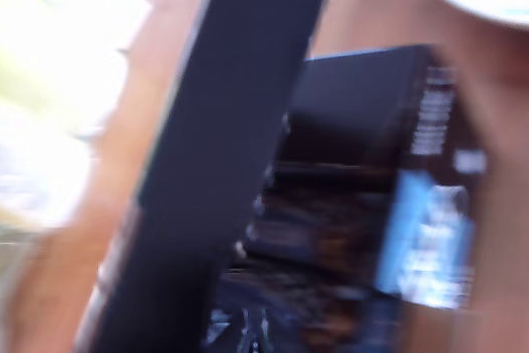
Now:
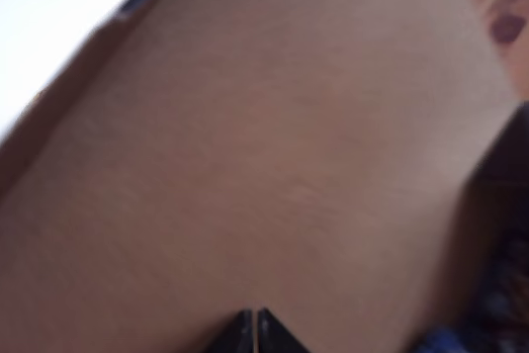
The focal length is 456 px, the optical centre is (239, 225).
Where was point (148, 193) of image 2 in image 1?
out of view
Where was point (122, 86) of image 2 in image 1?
out of view
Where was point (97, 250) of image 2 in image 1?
out of view
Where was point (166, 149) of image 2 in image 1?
out of view
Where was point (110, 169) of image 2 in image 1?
out of view
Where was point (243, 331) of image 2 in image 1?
on the gripper
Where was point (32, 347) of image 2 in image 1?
out of view
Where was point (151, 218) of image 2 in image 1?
out of view
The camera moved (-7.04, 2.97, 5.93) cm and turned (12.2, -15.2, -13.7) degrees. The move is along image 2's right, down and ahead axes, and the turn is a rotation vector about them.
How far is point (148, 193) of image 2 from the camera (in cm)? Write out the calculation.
Same point in image 1: out of view, so can't triangulate
Depth by eye ~ 11.7 cm
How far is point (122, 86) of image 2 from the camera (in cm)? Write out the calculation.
Same point in image 1: out of view, so can't triangulate
Depth by eye ~ 11.0 cm
